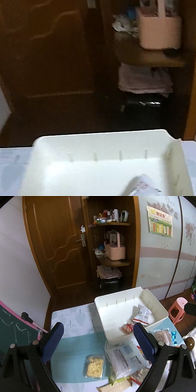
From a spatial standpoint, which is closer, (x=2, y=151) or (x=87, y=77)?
(x=2, y=151)

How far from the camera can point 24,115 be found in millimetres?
1812

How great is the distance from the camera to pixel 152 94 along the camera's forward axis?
1.175m

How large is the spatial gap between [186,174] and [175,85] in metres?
0.753

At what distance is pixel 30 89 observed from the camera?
65.75 inches

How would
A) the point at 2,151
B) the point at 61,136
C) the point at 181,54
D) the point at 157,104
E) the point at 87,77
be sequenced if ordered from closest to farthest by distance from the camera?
the point at 61,136 → the point at 2,151 → the point at 181,54 → the point at 157,104 → the point at 87,77

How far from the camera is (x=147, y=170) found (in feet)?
1.559

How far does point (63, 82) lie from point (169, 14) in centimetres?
97.6

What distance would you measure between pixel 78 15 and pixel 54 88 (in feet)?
1.957

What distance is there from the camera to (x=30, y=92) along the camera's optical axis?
169.0cm

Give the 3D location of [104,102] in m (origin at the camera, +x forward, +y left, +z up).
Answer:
(1.681, -0.049, -0.035)

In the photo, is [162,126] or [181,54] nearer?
[181,54]

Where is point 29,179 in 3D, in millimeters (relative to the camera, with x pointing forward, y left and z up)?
(398, 136, -156)

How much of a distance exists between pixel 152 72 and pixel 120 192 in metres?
0.887

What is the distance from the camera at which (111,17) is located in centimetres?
129.7

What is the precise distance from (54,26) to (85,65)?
0.342 meters

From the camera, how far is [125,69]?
127.0 centimetres

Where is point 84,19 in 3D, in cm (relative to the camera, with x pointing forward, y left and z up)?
(133.8, 7.6, 49.8)

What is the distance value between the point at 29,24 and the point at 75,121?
0.800 metres

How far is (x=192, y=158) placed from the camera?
489 millimetres

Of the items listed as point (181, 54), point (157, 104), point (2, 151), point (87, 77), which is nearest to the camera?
point (2, 151)

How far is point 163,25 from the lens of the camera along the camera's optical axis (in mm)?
846

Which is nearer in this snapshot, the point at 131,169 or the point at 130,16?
the point at 131,169
